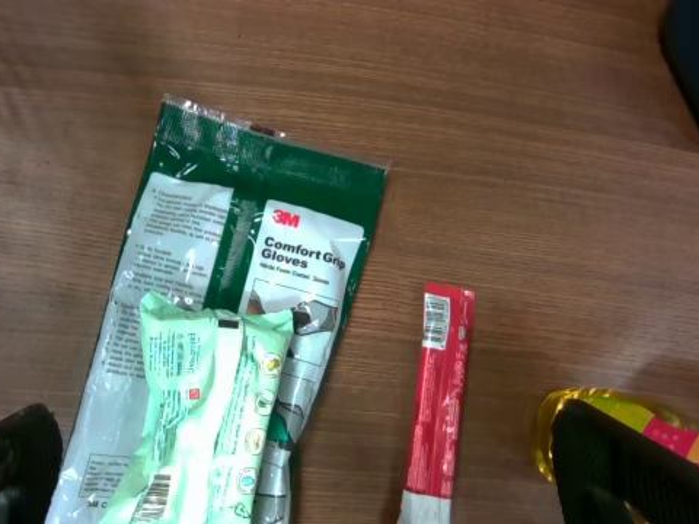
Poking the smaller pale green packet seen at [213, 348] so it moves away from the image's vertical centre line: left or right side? Right.
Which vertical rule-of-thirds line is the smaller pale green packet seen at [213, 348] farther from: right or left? Right.
